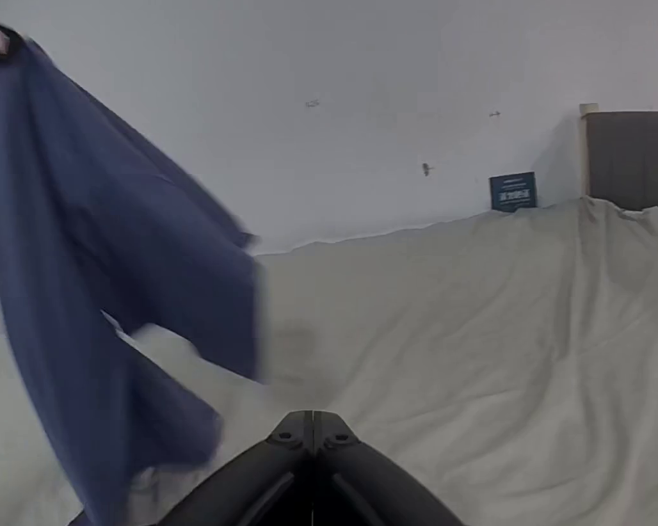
Checking: how far is the surface at (267, 427) from my camera right now (inches)?
Looks like 16.6 inches.
Of the surface at (468, 522) and the surface at (359, 338), is the latter farther from the camera?
Yes.
So how far away from us is the surface at (502, 406) in this picture (inches)?
14.8 inches from the camera.
Estimate the camera's range to the surface at (492, 400). (in inches)
Its depth is about 15.3 inches.
I'd like the distance from the camera to the surface at (280, 448). (in inches)
The depth is 3.3 inches.
How far does the surface at (469, 40) lie from the point of view of this shot (inches)?
40.0 inches or so.
How far is the surface at (492, 400) from the surface at (502, 406) (inches)?
roughly 0.6 inches
